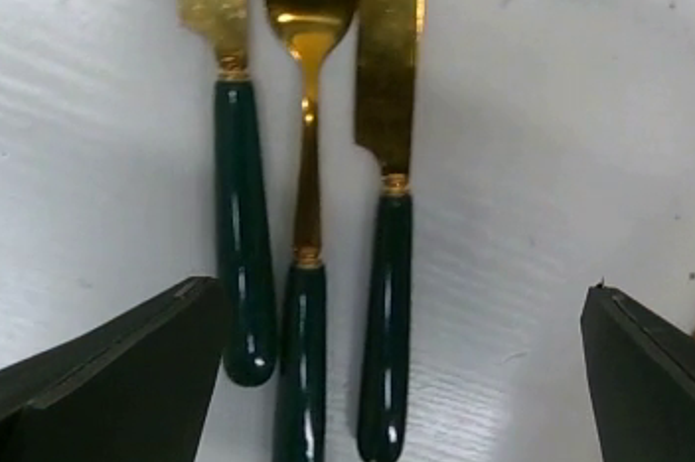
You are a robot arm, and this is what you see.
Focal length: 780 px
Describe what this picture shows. Three gold-coloured utensils with dark green handles lie side by side on a white surface, with dark gripper fingers at the left and right edges.
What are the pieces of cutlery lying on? A white surface
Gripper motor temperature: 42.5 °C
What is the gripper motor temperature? 42.5 °C
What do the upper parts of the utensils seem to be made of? They seem to be made of shiny, gold-coloured metal.
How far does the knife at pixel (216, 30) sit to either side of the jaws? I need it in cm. left 4.6 cm
